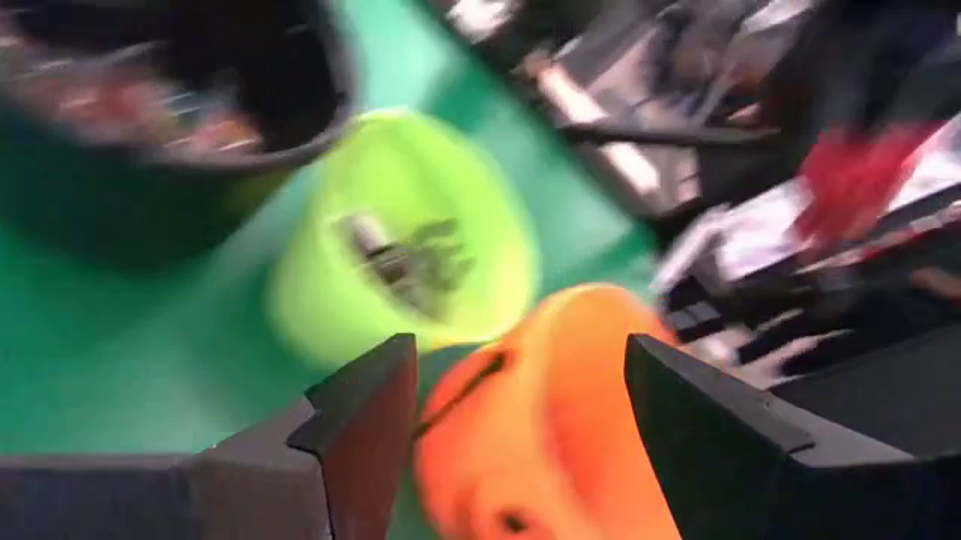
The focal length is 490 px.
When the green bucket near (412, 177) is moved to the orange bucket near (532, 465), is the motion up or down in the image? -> down
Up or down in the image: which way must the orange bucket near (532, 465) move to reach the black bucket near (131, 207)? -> up
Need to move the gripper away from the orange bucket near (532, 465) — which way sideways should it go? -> left
